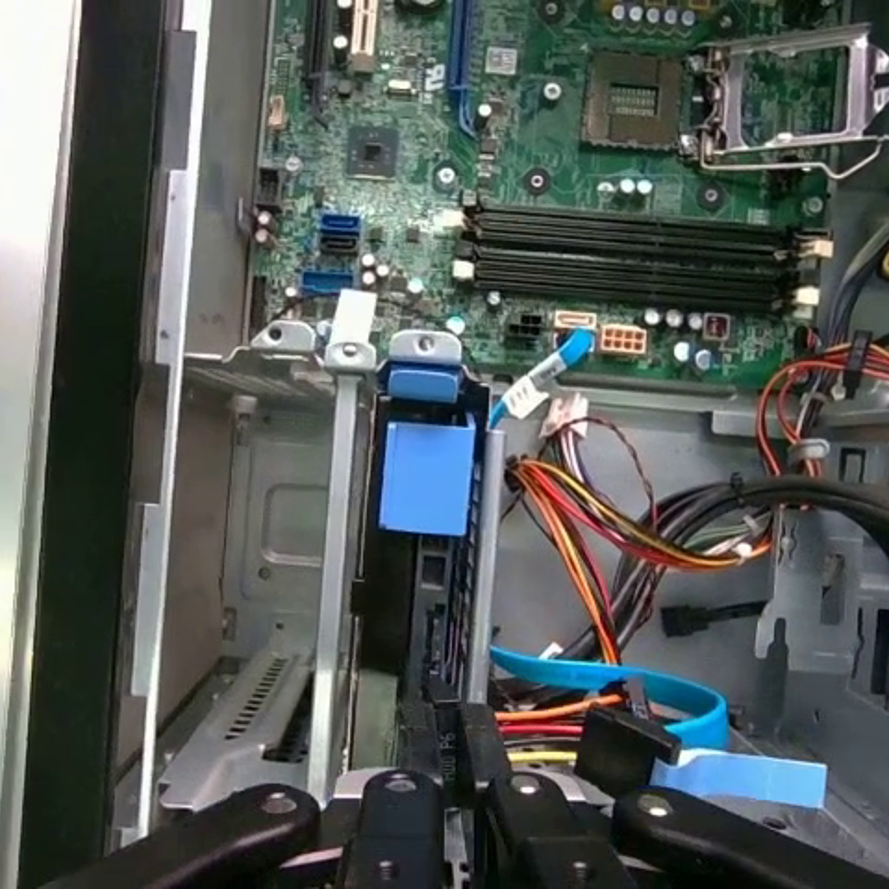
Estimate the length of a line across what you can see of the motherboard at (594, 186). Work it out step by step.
True span ≈ 24.5 cm
Endpoints: (260, 172), (826, 196)
Span in pixels = sqrt((826 - 260)^2 + (196 - 172)^2) = 567 px
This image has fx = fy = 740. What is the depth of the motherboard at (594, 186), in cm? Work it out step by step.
Depth = focal length * true span / span in pixels = 740 * 24.5 / 567 = 32.0 cm
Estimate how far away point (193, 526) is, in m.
0.278
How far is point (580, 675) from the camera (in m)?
0.216
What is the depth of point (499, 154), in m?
0.318
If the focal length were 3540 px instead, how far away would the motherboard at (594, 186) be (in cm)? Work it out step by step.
Depth = focal length * true span / span in pixels = 3540 * 24.5 / 567 = 153.0 cm
